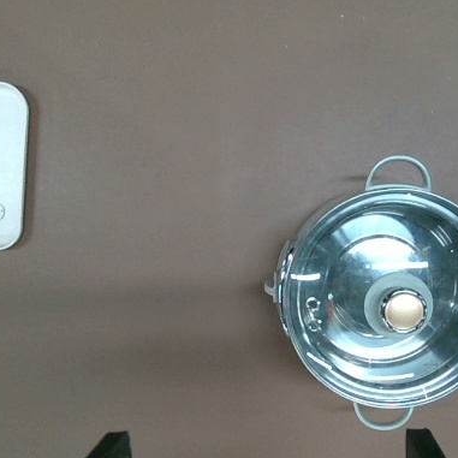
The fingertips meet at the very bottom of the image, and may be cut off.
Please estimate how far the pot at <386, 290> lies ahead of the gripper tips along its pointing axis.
296 mm
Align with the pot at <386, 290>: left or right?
right
